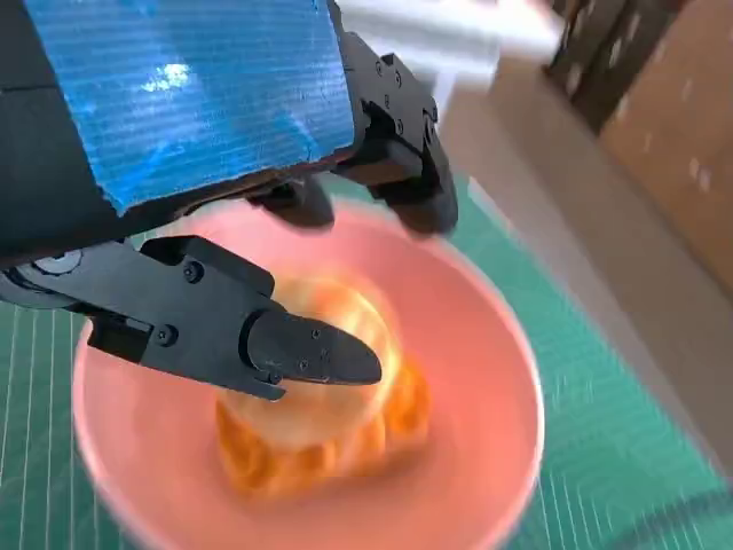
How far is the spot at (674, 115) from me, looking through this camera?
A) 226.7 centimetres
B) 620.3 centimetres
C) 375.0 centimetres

A) 226.7 centimetres

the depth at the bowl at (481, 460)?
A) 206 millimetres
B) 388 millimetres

A) 206 millimetres

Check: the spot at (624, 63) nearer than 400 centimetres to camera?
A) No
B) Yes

B) Yes

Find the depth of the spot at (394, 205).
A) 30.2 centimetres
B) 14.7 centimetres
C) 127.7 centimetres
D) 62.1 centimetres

B) 14.7 centimetres

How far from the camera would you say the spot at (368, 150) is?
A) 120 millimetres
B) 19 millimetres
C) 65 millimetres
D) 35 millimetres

A) 120 millimetres

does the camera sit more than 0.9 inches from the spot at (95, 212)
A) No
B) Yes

B) Yes

